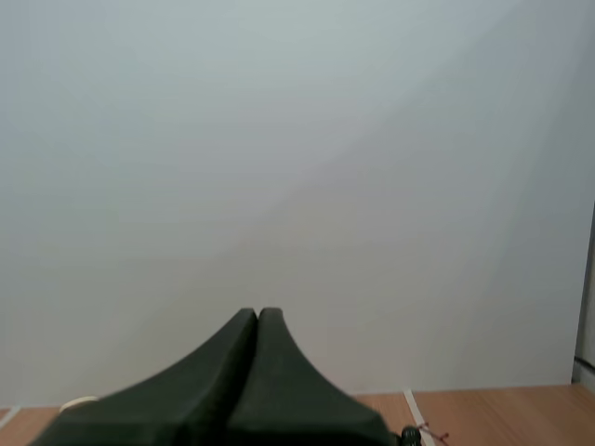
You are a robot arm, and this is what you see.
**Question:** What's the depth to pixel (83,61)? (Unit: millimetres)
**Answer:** 489 millimetres, roughly.

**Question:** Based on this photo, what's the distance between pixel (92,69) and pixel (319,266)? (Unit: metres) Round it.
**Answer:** Looks like 0.43 metres.

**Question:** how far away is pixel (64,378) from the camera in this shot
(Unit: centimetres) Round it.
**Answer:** Maybe 61 centimetres.

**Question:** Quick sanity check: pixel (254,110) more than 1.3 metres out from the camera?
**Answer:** no

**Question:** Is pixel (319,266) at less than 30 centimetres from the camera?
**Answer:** no

